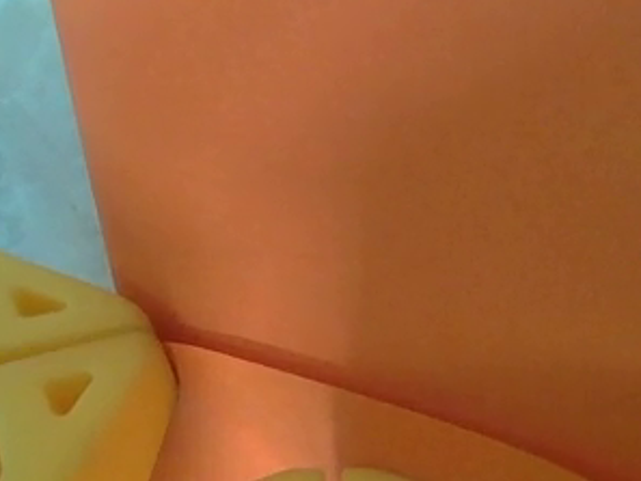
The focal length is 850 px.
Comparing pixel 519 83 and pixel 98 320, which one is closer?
pixel 519 83

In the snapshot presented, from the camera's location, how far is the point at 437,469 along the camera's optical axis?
86 millimetres

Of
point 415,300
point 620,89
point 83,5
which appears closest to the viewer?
point 620,89

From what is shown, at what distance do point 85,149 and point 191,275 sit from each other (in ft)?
0.081

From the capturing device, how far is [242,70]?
8.8cm

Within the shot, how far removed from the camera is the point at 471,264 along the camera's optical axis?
75 millimetres

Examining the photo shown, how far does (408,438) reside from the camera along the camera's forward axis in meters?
0.088

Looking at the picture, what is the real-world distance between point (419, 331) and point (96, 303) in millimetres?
42

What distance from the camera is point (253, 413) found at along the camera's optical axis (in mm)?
105

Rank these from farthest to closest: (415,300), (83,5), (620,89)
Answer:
(83,5) > (415,300) > (620,89)

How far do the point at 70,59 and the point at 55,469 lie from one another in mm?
54

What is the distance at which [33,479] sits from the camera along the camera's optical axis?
0.268 feet

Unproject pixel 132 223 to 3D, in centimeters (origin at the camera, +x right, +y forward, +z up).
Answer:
(-2.5, 11.2, 0.2)

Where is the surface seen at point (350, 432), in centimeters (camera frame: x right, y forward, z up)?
(0.3, 9.4, -2.1)

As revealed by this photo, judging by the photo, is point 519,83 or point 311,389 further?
point 311,389

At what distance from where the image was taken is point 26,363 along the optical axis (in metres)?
0.093

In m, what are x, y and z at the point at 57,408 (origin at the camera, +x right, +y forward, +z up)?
(-0.028, 0.092, -0.018)

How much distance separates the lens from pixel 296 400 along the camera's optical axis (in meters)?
0.098

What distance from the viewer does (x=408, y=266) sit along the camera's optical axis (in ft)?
0.265

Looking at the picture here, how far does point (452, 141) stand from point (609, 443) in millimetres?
29

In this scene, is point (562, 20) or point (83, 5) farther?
point (83, 5)

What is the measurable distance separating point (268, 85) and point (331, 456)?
42mm
